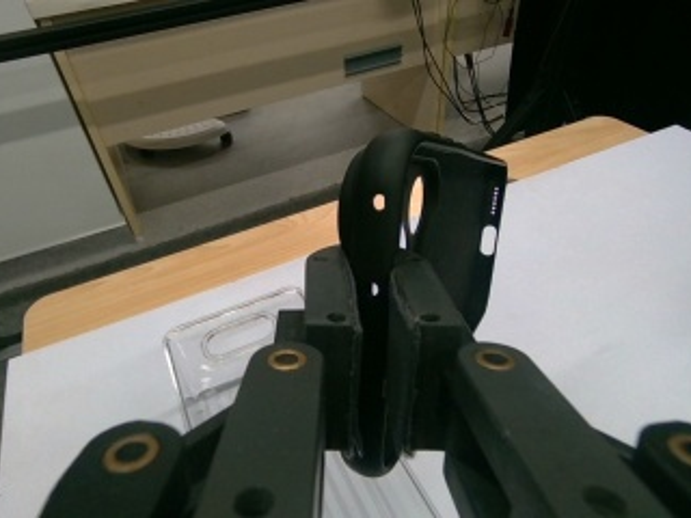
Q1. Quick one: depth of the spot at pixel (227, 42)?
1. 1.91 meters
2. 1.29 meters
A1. 2. 1.29 meters

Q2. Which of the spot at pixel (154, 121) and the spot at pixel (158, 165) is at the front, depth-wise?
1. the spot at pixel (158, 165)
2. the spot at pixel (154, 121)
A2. 2. the spot at pixel (154, 121)

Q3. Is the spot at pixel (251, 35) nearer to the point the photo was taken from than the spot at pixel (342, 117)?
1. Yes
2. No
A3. 1. Yes

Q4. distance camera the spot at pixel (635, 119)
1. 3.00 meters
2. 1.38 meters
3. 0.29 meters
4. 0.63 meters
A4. 2. 1.38 meters

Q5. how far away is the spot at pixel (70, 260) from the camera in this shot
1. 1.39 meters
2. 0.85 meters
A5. 1. 1.39 meters

